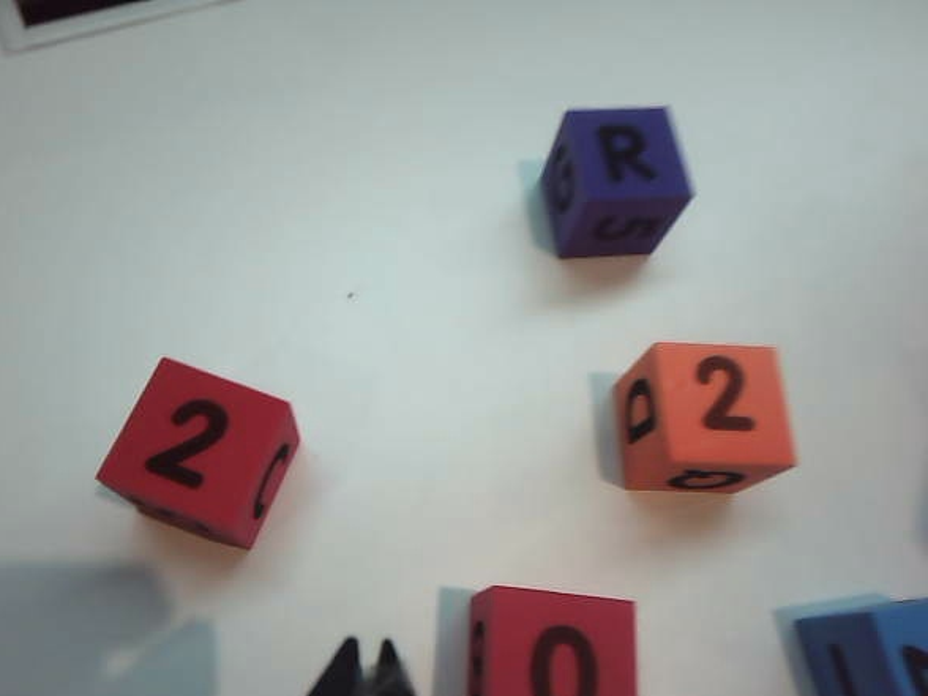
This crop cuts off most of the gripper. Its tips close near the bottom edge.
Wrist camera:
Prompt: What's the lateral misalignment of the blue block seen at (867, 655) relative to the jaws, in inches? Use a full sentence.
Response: Lining my fingers up with the blue block seen at (867, 655) takes a sideways move of 6.5 in to the right.

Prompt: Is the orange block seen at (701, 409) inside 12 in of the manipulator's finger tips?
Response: Yes.

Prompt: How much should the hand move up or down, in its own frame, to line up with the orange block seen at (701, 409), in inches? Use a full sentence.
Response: The up/down offset of the orange block seen at (701, 409) from the tool axis, in the tool frame, is 2.6 in down.

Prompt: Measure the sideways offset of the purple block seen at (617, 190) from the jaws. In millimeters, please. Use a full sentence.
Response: The off-center distance of the purple block seen at (617, 190) from the gripper centerline is 87 mm to the right.

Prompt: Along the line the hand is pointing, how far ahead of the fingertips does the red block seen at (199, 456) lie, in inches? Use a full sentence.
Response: Along the gripper's pointing direction, the red block seen at (199, 456) lies ahead of the fingertips by 5.6 in.

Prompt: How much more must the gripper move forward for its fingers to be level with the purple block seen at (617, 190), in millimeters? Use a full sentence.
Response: Counting only the direction the gripper points, the purple block seen at (617, 190) is ahead of the jaw tips by 254 mm.

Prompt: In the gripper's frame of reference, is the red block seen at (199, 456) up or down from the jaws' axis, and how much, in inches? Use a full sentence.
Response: The up/down move of the end effector in its own frame that lines it up with the red block seen at (199, 456) is 2.6 in down.

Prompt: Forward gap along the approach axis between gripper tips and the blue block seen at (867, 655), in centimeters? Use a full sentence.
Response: The along-axis distance from the fingertips to the blue block seen at (867, 655) works out to 11.8 cm.

